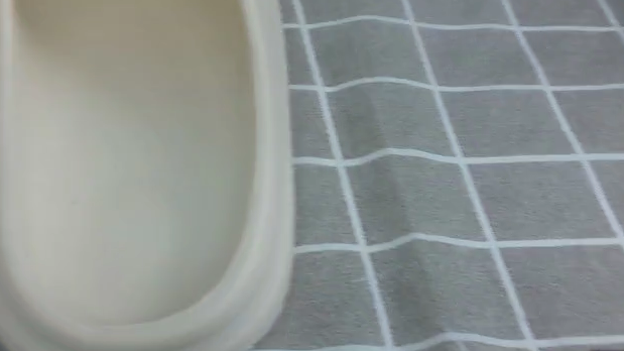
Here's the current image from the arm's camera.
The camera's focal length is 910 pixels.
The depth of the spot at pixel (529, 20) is 0.399 metres.
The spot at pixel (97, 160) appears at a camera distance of 0.282 metres.
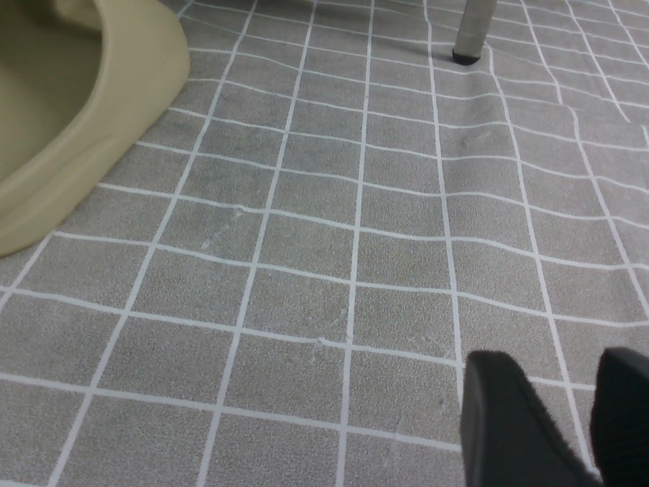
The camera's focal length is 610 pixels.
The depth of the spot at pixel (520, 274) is 0.312 metres.
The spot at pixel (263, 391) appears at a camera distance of 0.248 metres.
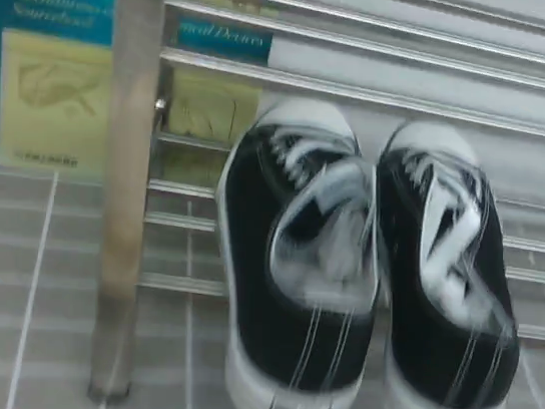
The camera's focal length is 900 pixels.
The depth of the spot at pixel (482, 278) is 0.477 metres.
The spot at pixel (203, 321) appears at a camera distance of 0.597 metres.
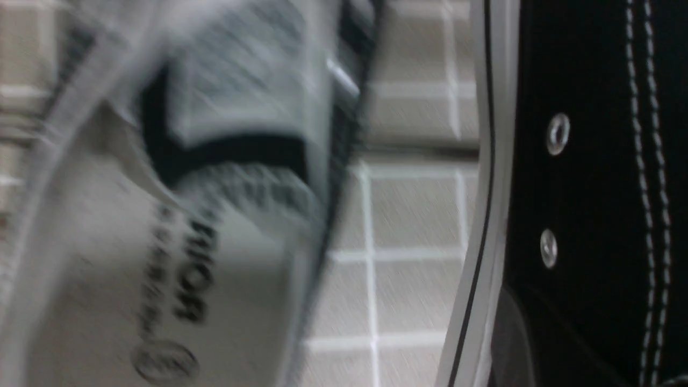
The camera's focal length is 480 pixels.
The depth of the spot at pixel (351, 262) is 0.238 metres.
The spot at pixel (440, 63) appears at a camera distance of 0.249 metres.
